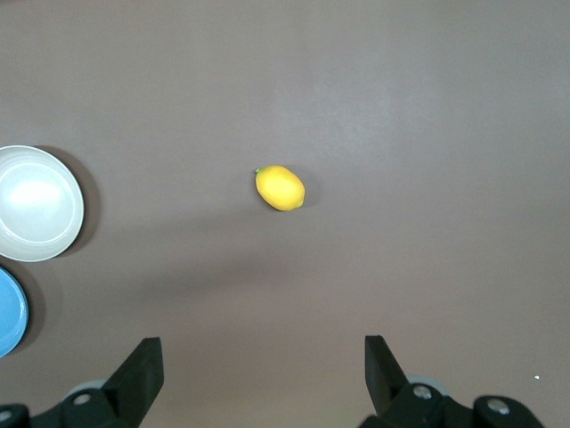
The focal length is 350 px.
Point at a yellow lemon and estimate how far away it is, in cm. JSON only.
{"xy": [280, 189], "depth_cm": 55.0}
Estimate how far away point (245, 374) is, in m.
0.625
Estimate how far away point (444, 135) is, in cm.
57.2
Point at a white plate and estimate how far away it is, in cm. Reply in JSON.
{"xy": [36, 204], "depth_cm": 58.8}
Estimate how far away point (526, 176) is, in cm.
57.8
